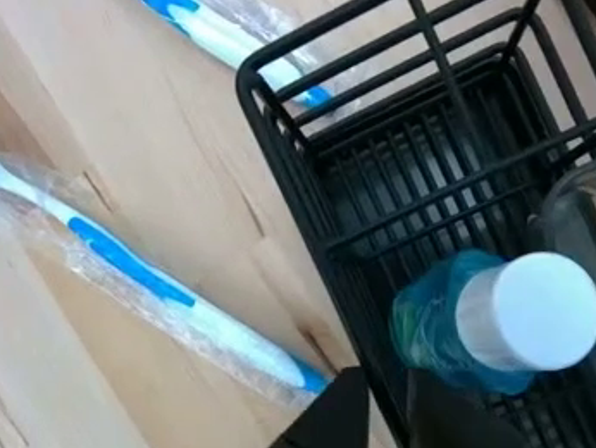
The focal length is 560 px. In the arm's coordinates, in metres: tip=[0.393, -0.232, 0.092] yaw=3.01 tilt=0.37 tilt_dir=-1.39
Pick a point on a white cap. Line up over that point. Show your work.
White cap: pixel (527, 302)
Spot straight below the gripper: (394, 342)
Gap right in the picture: about 0.026 m
Gap up in the picture: about 0.017 m
Picture right, in the arm's axes = (cos(yaw), sin(yaw)) = (cos(3.01), sin(3.01)) = (-0.991, 0.131)
Picture up, in the arm's axes = (-sin(yaw), cos(yaw)) = (-0.131, -0.991)
Move = gap right * picture right + gap up * picture up = 0.026 * (-0.991, 0.131) + 0.017 * (-0.131, -0.991) = (-0.028, -0.013) m
Goal = tip + move = (0.393, -0.232) + (-0.028, -0.013) = (0.365, -0.245) m
Distance to move = sqrt((-0.028)^2 + (-0.013)^2) = 0.031 m
Lined up already (within 0.02 m)? 0.031 >= 0.02, so no
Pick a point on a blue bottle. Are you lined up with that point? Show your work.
Blue bottle: pixel (496, 319)
Spot straight below the gripper: (394, 342)
Gap right in the picture: about 0.020 m
Gap up in the picture: about 0.014 m
Picture right, in the arm's axes = (cos(yaw), sin(yaw)) = (cos(3.01), sin(3.01)) = (-0.991, 0.131)
Picture up, in the arm's axes = (-sin(yaw), cos(yaw)) = (-0.131, -0.991)
Move = gap right * picture right + gap up * picture up = 0.020 * (-0.991, 0.131) + 0.014 * (-0.131, -0.991) = (-0.022, -0.011) m
Goal = tip + move = (0.393, -0.232) + (-0.022, -0.011) = (0.371, -0.243) m
Distance to move = sqrt((-0.022)^2 + (-0.011)^2) = 0.025 m
Lined up (within 0.02 m)? 0.025 >= 0.02, so no
